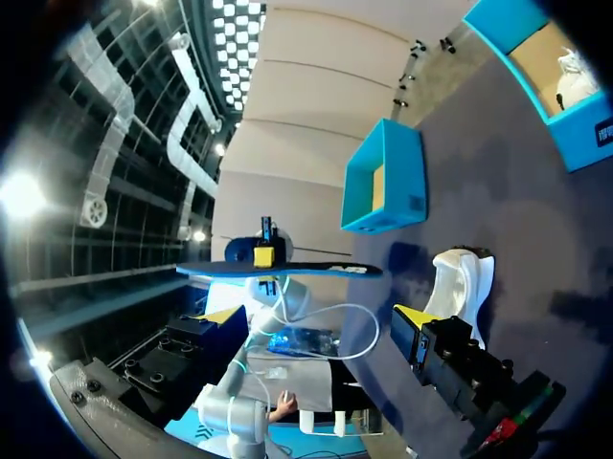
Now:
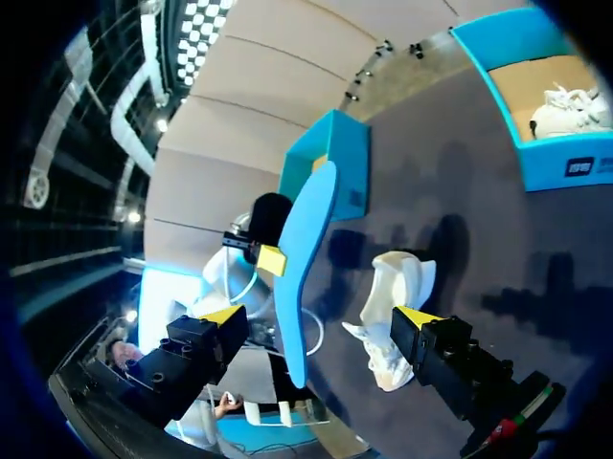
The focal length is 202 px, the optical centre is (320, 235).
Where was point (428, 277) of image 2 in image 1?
[487, 275]
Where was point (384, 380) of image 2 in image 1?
hidden
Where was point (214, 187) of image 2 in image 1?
[279, 204]
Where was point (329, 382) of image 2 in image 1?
[388, 388]
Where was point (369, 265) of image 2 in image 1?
[431, 265]
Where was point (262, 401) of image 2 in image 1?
[318, 409]
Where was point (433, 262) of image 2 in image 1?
[491, 258]
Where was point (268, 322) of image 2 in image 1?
[334, 334]
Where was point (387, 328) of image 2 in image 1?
hidden
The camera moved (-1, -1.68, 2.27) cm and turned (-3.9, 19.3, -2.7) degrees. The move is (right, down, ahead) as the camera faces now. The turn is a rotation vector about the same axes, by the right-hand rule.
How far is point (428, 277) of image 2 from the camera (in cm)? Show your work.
In image 1: (487, 275)
Lens distortion: too large to triangulate
Depth by eye: about 32.5 cm
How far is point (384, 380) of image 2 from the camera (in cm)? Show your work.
In image 1: hidden, so can't triangulate
Depth by eye: about 29.7 cm
